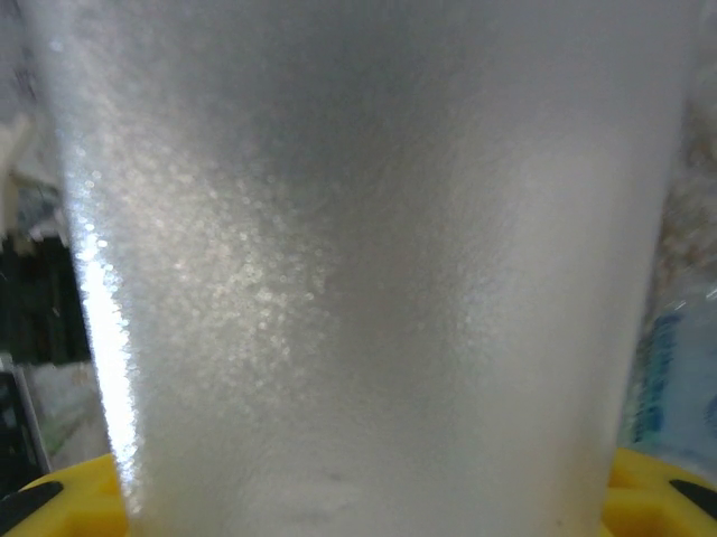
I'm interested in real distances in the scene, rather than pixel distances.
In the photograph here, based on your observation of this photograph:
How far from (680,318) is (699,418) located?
0.054 metres

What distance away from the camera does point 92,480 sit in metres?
0.064

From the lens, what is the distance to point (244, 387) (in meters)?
0.054

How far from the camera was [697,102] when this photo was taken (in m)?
0.344

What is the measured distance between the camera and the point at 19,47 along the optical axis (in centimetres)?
46.1

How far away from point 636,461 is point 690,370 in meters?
0.206

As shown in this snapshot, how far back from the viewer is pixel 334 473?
56 millimetres

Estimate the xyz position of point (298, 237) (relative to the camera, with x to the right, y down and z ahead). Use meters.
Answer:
(-0.007, -0.004, 0.050)

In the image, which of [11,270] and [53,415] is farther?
[53,415]

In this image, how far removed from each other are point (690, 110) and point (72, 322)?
44.6 cm

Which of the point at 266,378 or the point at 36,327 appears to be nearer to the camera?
the point at 266,378

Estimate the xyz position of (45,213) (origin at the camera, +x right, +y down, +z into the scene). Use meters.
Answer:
(-0.397, -0.071, 0.547)

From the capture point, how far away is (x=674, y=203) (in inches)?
12.51

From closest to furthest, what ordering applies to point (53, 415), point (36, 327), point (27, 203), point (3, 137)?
point (36, 327), point (3, 137), point (53, 415), point (27, 203)

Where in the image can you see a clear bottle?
[359, 281]

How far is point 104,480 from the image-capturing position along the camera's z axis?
0.210 feet

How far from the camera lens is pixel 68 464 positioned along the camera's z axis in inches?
15.00
